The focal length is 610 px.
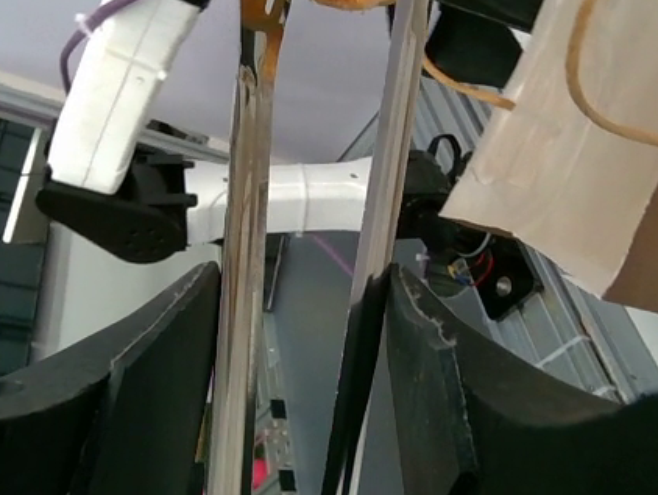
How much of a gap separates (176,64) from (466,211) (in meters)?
0.582

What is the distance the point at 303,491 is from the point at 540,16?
0.746 meters

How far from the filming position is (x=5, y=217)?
2539mm

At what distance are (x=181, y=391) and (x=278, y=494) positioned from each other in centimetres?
86.3

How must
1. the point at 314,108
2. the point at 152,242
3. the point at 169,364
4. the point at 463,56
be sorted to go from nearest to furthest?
the point at 169,364
the point at 463,56
the point at 152,242
the point at 314,108

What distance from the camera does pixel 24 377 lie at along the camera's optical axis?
0.266 feet

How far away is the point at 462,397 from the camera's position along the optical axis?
0.238 feet

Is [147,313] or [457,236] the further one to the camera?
[457,236]

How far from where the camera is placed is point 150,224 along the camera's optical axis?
495 mm

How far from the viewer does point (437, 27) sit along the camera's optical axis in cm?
38.7

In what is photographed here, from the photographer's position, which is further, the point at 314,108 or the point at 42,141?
the point at 42,141

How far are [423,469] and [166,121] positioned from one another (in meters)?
0.828

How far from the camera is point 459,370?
8.4cm

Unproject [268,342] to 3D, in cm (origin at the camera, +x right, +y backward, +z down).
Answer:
(-10.2, -104.9, 16.0)

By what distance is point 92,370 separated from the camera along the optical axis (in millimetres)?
83

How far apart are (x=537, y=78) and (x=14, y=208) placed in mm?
888

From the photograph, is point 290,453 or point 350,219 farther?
point 290,453

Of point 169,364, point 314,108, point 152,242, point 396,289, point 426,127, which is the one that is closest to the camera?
point 169,364

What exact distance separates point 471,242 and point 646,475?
25.36 inches

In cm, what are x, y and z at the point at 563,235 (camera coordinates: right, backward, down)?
(10.5, -27.3, -0.6)

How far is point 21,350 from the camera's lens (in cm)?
227.9

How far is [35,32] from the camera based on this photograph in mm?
717

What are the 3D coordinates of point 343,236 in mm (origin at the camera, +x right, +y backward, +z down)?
(22, -917, -18)
